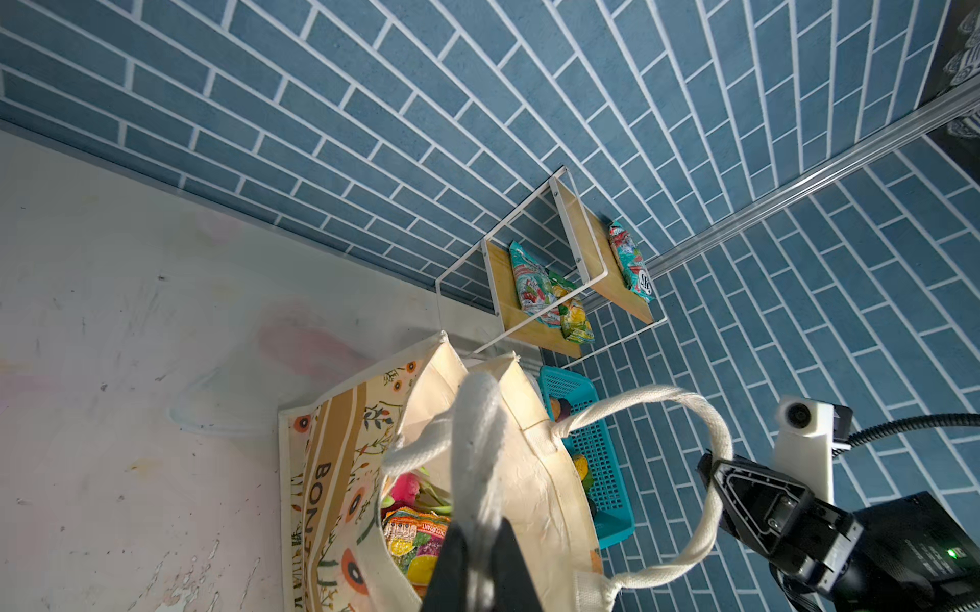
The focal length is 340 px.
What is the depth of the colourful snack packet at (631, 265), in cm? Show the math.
Real span ≈ 16.1 cm
Edge pixels: (613, 222), (646, 300)
Span in pixels = √((646 − 613)² + (300 − 222)²) = 85 px
Distance = focal length × real span ÷ span in pixels = 340 × 16.1 ÷ 85 = 64.4 cm
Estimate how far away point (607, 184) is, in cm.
64.1
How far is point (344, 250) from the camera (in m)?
0.673
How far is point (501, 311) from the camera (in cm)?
63.7
